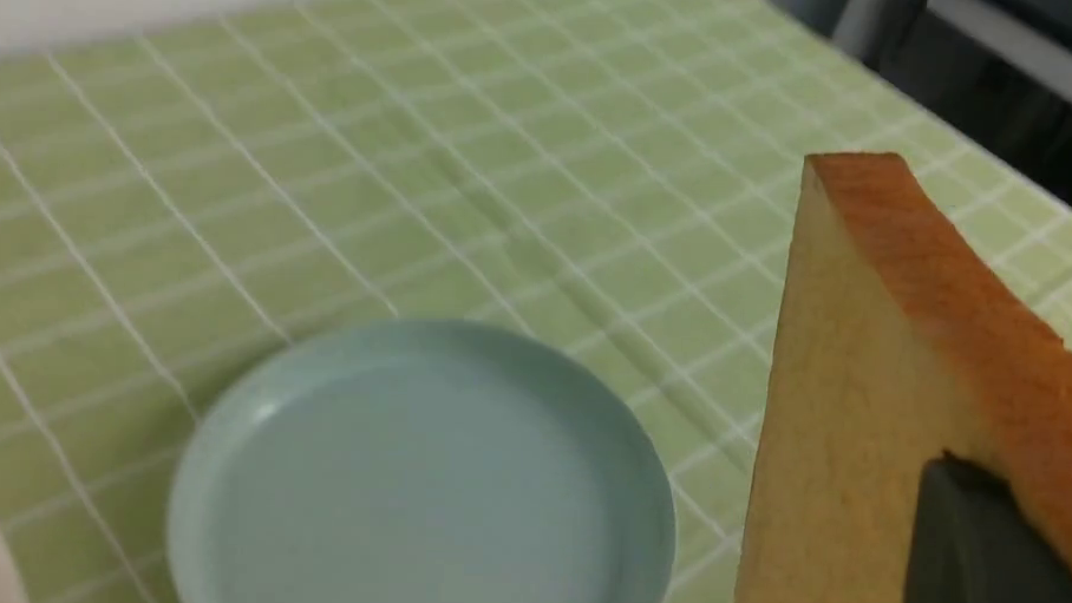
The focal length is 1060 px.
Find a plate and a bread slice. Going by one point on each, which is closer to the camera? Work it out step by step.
Plate: at (423, 496), depth ≈ 43.1 cm
Bread slice: at (922, 368), depth ≈ 11.2 cm
Compare the depths: 11.2 < 43.1
Answer: bread slice
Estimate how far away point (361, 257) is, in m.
0.523
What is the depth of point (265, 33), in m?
0.630
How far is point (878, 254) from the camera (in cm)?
12.7
